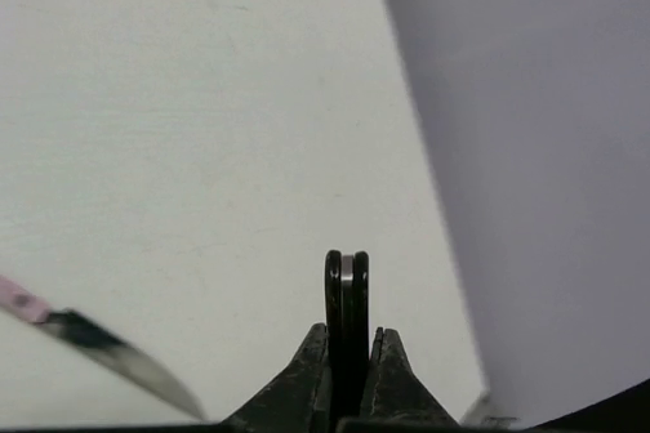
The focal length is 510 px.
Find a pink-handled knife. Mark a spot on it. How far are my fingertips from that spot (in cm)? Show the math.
Where the fingertips would meet: pixel (358, 337), depth ≈ 14.9 cm
Pink-handled knife: pixel (67, 326), depth ≈ 27.1 cm
Forward = object depth − fingertip depth = 27.1 − 14.9 = 12.2 cm
Right of the fingertips ≈ -16.2 cm
Down from the fingertips ≈ 0.8 cm
Straight-line distance = √(forward² + right² + down²) = √(12.2² + (-16.2)² + 0.8²) = 20.3 cm
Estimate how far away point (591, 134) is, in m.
0.577
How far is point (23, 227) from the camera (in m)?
0.259
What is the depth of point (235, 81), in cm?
38.8
